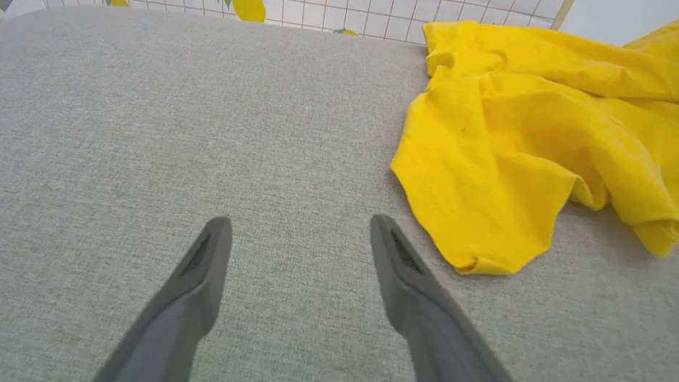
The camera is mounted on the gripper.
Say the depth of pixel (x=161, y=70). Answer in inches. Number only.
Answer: 10.1
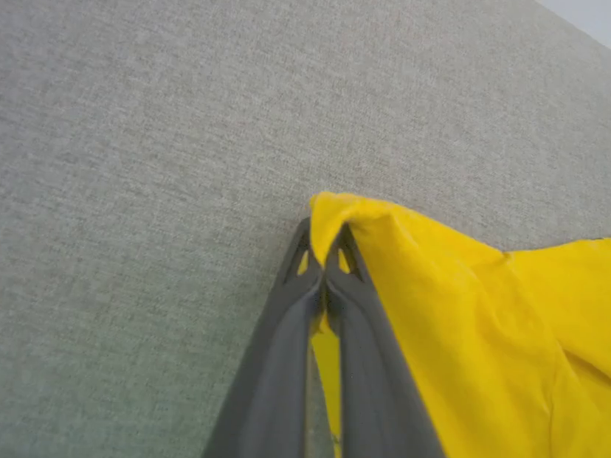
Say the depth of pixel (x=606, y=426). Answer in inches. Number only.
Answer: 6.5
